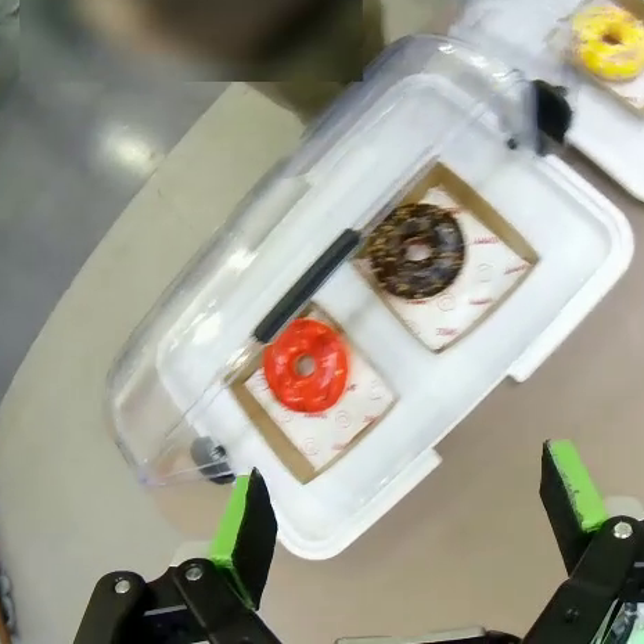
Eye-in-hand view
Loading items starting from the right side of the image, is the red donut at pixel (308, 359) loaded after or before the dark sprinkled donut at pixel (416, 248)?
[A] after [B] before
A

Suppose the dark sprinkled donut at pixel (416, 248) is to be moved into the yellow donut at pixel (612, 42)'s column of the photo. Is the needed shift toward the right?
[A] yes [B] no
A

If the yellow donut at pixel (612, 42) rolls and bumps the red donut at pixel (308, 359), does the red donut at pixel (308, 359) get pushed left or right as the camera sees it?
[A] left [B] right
A

